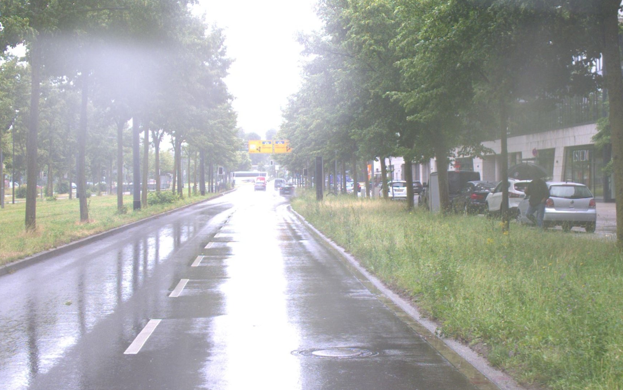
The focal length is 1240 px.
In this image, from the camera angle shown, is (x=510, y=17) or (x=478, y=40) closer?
(x=510, y=17)

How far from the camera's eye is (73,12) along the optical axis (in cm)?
3115

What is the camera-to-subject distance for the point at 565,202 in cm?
3512

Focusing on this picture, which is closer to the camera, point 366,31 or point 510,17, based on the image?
point 510,17

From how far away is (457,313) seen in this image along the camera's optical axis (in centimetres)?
1364

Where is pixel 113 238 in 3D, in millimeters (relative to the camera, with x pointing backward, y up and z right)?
(-32338, -1127, -5188)

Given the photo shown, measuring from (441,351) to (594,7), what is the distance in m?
9.86

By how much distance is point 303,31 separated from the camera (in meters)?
39.4

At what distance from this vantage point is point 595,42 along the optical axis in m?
23.3

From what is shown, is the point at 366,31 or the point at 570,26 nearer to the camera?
the point at 570,26

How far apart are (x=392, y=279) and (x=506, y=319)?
7811 mm

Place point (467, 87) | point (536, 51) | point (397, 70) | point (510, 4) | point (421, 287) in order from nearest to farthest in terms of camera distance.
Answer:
1. point (421, 287)
2. point (510, 4)
3. point (536, 51)
4. point (467, 87)
5. point (397, 70)

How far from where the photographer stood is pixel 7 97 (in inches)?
3067

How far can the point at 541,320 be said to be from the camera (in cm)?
1202

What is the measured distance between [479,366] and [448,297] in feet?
16.3

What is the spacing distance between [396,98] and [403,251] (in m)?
18.0

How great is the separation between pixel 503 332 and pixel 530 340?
1.17 feet

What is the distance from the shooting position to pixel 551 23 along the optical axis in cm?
2472

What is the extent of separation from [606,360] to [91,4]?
2526 centimetres

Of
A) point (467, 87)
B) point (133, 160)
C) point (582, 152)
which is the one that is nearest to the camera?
point (467, 87)

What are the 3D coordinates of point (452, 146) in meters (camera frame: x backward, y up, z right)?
(-40.87, 1.60, 4.68)

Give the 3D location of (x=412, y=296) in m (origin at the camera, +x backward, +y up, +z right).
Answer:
(-16.92, -1.38, 1.38)

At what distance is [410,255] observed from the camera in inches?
861
